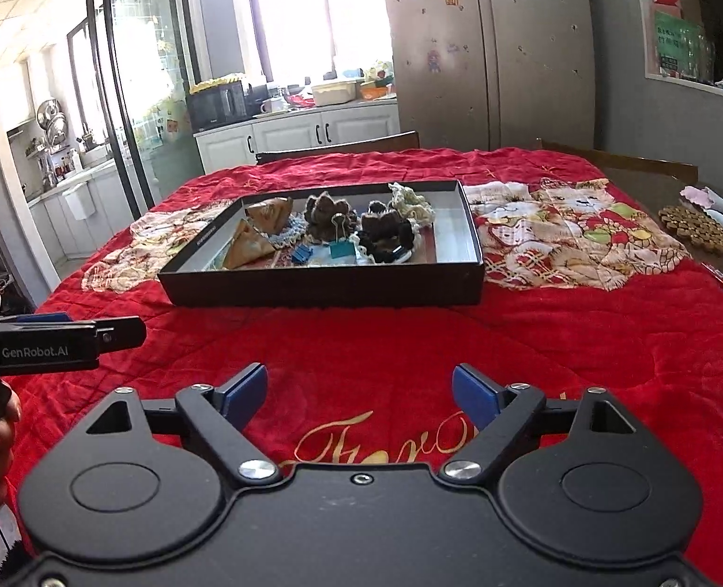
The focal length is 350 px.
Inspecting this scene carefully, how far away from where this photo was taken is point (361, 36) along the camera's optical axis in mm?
1824

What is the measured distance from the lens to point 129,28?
1.327 m

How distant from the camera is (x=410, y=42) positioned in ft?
3.865

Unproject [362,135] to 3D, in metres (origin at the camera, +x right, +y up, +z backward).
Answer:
(0.005, 0.874, -1.809)

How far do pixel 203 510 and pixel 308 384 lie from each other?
0.653ft

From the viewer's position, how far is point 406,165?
2.109 ft

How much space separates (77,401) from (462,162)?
2.268 feet

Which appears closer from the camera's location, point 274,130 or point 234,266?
point 234,266

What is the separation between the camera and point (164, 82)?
1.755 m

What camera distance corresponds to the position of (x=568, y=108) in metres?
1.181

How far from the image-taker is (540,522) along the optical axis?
0.130ft

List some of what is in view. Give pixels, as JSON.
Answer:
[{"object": "round beaded mat", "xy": [698, 227]}]

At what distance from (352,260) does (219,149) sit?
2081mm

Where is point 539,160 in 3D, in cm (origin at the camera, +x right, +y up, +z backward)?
(35.0, 25.9, -58.8)

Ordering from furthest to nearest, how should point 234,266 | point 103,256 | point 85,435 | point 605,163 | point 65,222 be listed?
point 65,222 → point 605,163 → point 103,256 → point 234,266 → point 85,435

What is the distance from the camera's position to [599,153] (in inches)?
26.73

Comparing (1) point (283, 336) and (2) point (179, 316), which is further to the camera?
(2) point (179, 316)

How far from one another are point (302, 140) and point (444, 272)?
73.95 inches
